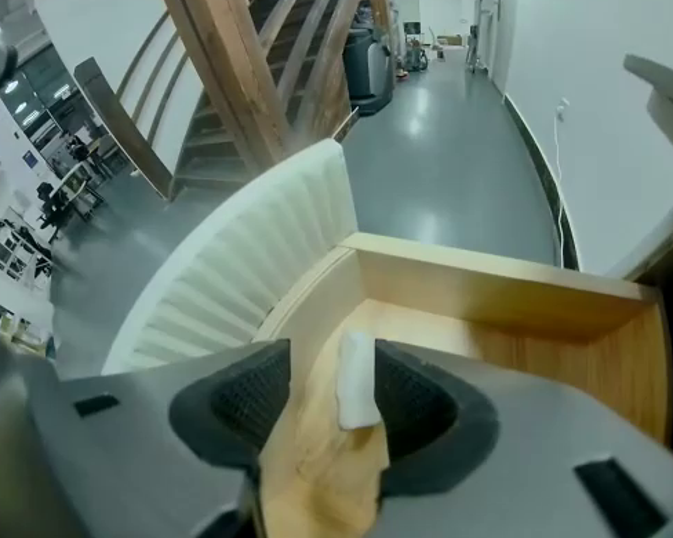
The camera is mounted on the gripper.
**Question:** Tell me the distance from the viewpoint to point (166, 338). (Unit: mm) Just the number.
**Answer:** 75

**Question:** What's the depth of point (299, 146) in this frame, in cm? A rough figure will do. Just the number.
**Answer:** 97

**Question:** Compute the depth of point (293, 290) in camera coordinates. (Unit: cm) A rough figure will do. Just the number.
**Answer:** 14

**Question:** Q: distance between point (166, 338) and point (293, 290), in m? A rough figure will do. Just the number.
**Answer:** 0.08

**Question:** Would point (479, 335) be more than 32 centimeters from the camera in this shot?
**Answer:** no

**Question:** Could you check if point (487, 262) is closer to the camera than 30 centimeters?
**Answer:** yes

